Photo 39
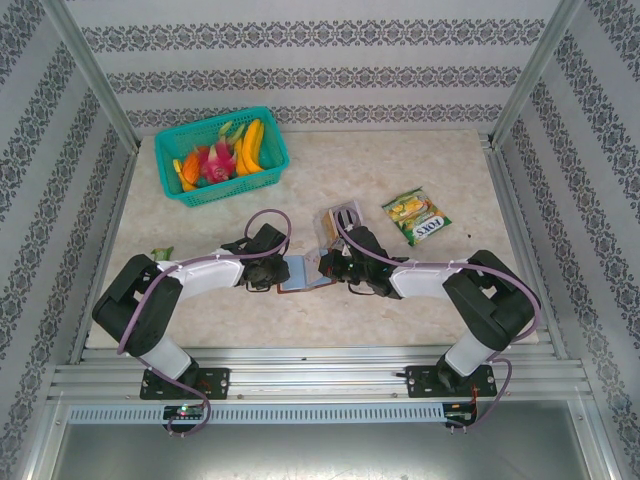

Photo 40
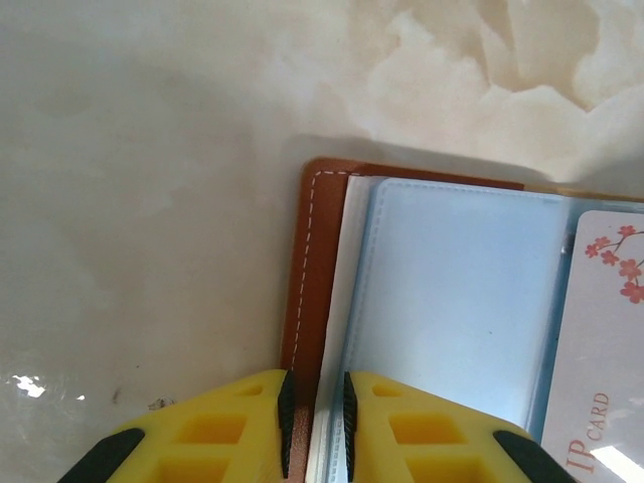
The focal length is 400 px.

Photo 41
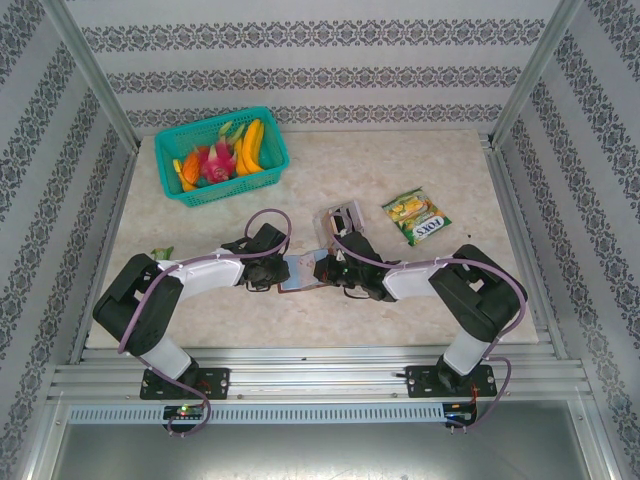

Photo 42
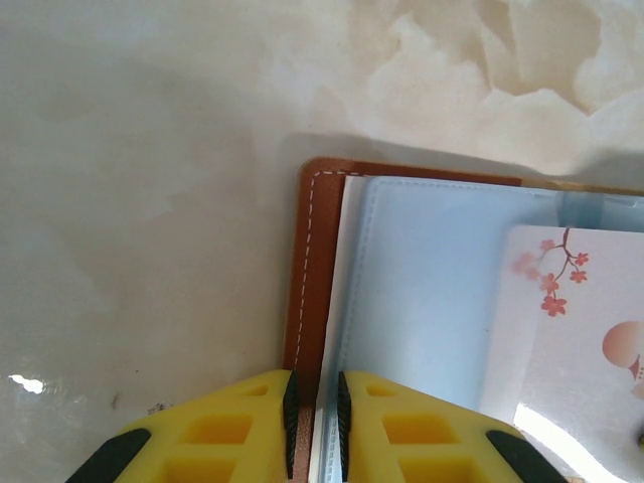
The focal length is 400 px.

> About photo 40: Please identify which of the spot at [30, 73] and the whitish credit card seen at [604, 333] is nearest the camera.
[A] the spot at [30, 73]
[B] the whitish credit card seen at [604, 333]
A
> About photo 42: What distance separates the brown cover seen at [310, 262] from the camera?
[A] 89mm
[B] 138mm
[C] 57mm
A
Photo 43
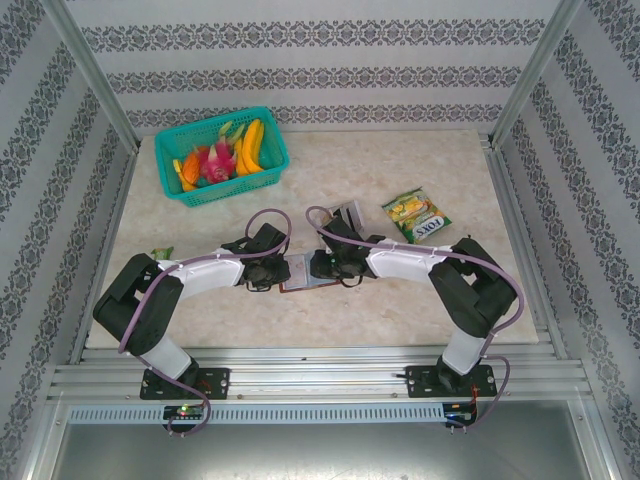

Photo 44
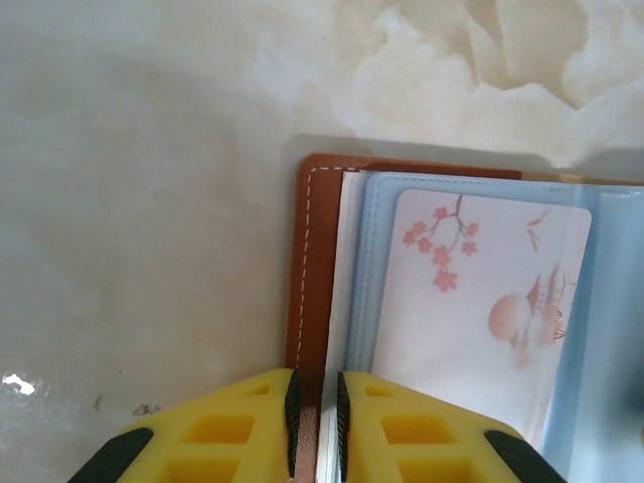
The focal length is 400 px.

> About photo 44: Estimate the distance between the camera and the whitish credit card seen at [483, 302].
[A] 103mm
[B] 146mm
A
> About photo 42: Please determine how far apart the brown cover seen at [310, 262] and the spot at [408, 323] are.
30mm
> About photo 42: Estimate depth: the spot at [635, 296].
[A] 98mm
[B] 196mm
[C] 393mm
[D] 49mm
A
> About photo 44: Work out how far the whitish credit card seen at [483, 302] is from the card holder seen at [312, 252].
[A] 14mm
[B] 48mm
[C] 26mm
B
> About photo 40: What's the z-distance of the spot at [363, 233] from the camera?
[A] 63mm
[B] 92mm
B
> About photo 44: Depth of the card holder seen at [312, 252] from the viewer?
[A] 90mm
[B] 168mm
A
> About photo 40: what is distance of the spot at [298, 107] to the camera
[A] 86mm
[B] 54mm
A
